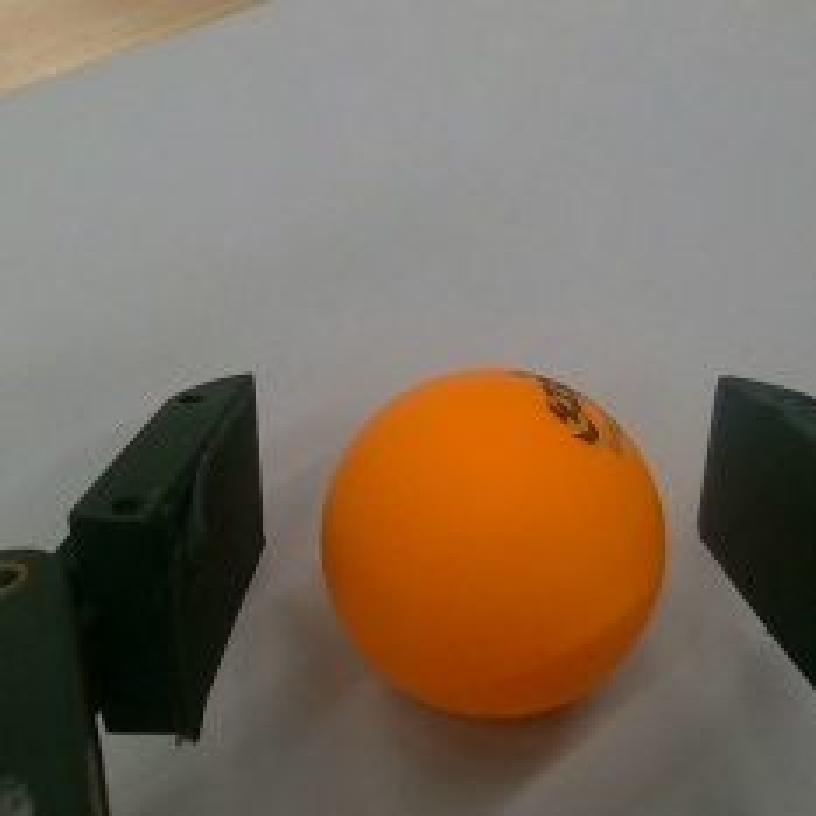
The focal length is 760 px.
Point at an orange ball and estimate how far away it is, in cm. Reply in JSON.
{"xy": [495, 537], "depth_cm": 7.9}
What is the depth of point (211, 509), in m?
0.077
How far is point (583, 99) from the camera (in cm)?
17.4
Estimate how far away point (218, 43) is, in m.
0.181
